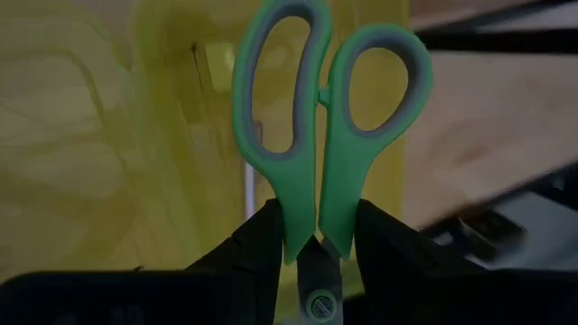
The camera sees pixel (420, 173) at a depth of 26 cm.
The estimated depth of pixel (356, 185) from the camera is 10 cm.
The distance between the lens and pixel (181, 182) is 19 cm.
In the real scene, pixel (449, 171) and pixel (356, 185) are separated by 22 cm, point to point.
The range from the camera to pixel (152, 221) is 19 cm.
